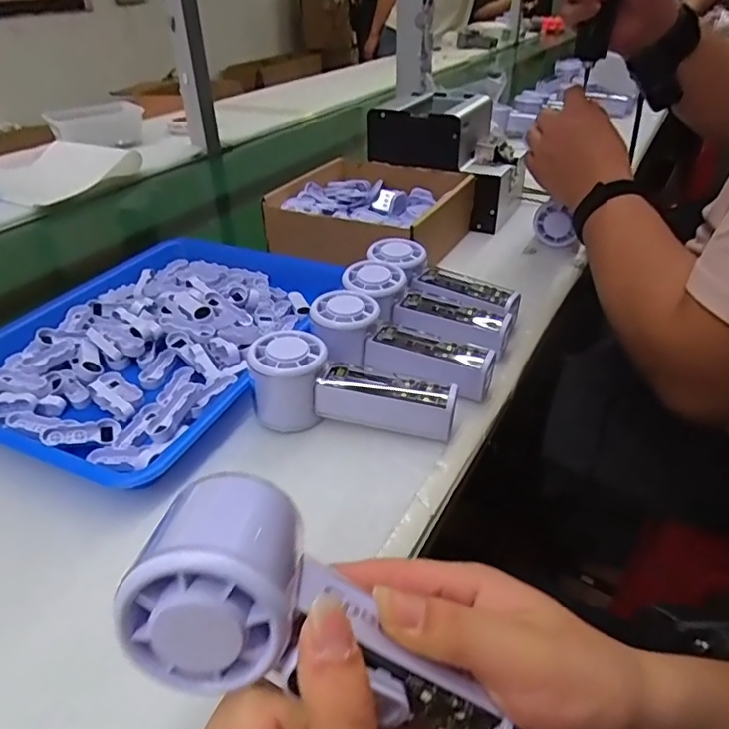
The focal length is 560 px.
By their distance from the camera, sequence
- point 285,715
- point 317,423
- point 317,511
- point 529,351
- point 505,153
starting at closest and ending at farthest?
point 285,715 < point 317,511 < point 317,423 < point 529,351 < point 505,153

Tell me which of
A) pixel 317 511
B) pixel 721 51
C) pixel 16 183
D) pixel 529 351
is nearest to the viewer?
pixel 317 511

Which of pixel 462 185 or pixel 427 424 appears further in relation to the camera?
pixel 462 185

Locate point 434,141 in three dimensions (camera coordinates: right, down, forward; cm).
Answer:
(8.6, -27.3, 69.0)

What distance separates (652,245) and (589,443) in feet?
0.703

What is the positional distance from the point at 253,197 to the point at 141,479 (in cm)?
93.6

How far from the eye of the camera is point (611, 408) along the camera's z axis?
2.013 feet

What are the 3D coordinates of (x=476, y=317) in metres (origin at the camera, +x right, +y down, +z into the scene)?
(0.095, -0.040, 0.479)

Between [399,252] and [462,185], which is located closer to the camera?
[399,252]

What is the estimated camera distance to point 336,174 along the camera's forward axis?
764 mm

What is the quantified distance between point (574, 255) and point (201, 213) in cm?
74.6

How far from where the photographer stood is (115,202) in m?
0.958

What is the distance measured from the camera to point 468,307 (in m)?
0.492

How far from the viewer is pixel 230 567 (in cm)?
17.8

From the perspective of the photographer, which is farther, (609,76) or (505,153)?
(609,76)

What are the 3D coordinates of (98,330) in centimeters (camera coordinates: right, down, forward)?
(-24.0, -3.1, 50.6)

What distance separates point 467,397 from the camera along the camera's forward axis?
44.0 centimetres

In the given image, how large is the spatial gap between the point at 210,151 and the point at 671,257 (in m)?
0.911

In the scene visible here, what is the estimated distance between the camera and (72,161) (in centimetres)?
95.5

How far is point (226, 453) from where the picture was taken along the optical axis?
40.7 centimetres

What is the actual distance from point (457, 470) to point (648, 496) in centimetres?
32.1

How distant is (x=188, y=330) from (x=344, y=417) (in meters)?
0.182

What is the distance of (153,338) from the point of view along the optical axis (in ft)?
1.646
